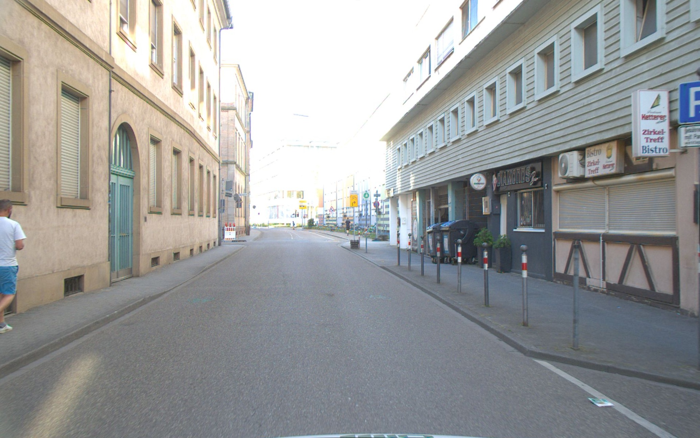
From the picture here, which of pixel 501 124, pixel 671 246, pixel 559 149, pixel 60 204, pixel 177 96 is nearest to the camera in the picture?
pixel 671 246

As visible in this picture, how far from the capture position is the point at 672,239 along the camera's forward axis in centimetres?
976

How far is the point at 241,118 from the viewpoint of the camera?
55.0 metres

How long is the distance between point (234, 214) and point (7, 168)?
127 feet

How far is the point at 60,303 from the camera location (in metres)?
10.9

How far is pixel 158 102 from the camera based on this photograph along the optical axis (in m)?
18.1

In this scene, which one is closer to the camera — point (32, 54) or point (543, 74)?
point (32, 54)

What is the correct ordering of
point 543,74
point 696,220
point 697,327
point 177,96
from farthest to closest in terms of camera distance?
1. point 177,96
2. point 543,74
3. point 696,220
4. point 697,327

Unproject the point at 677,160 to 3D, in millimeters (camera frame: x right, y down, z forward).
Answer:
(5312, -874, 9721)

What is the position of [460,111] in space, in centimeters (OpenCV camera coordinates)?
(367, -348, 2066)

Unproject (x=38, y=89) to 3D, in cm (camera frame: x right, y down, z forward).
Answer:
(-539, -203, 1000)

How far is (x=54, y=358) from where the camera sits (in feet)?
23.1

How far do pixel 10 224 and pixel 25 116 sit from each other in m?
2.60

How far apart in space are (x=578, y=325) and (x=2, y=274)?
7969 millimetres

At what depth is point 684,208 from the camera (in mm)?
9473

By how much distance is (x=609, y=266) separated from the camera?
38.7 feet

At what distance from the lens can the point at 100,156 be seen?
13.0m

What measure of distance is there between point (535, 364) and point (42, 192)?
8.45 metres

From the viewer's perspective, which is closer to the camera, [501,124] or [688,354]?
[688,354]

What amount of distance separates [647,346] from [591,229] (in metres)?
5.65

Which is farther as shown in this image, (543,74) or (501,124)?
(501,124)

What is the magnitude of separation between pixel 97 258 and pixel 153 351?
21.5ft

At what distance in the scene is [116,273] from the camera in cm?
1507
